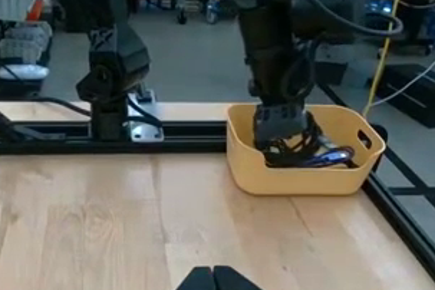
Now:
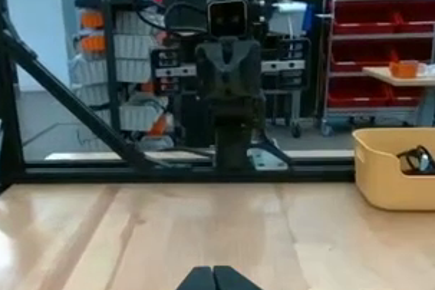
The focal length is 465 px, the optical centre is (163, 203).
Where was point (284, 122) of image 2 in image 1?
[170, 5]
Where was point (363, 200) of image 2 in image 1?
[232, 180]
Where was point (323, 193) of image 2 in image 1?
[196, 168]
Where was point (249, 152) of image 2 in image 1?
[125, 124]
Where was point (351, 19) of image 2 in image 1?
out of view
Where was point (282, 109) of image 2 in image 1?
out of view
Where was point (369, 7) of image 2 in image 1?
out of view
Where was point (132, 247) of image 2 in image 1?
[5, 257]
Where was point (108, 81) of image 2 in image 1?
out of view
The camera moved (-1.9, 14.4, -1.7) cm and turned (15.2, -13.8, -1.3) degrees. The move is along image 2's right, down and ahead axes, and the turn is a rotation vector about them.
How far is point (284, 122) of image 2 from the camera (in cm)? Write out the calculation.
In image 1: (170, 5)
Lens distortion: small
With the camera's turn undone = (170, 5) rotated by (-15.2, 13.8, 1.3) degrees = (284, 137)
Disparity in y = 137 − 122 = 15 px
Pixels from centre = 137 − 203 = -66 px
Depth = (focal length × move down − pixels from centre × move ahead) / disparity = (465 × 14.4 − (-66) × (-1.7)) / 15 = (6696 − 112.2) / 15 = 6583.8 / 15 = 438.9 cm
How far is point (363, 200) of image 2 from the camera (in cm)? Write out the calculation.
In image 1: (232, 180)
Lens distortion: small
With the camera's turn undone = (232, 180) rotated by (-15.2, 13.8, 1.3) degrees = (356, 311)
Disparity in y = 311 − 200 = 111 px
Pixels from centre = 311 − 203 = 108 px
Depth = (focal length × move down − pixels from centre × move ahead) / disparity = (465 × 14.4 − 108 × (-1.7)) / 111 = (6696 − (-183.6)) / 111 = 6879.6 / 111 = 62.0 cm
